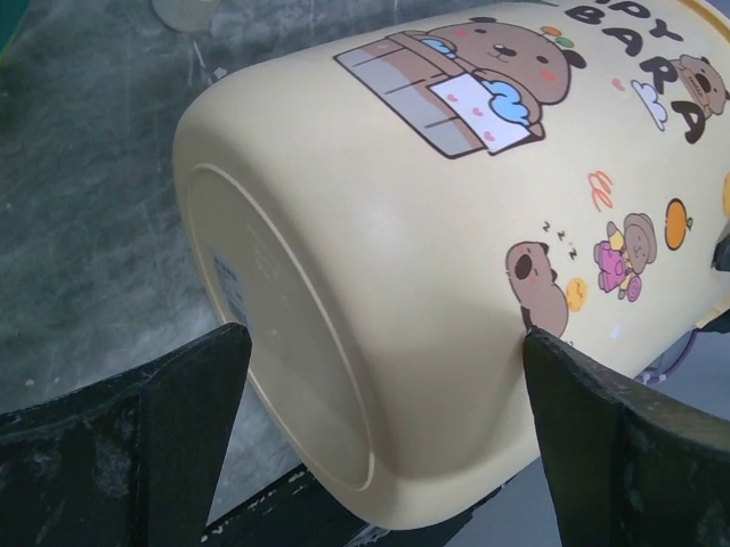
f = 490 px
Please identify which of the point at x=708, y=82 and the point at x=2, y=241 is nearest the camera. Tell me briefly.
The point at x=708, y=82 is the nearer one.
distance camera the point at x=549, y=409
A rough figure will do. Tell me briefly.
Around 0.12 metres.
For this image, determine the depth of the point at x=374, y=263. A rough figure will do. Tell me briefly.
It's 0.13 metres away.
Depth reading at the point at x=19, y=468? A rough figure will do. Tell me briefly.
The point at x=19, y=468 sits about 0.06 metres away.
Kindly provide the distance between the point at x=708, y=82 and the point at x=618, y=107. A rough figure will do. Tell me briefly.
I'd say 0.06 metres.
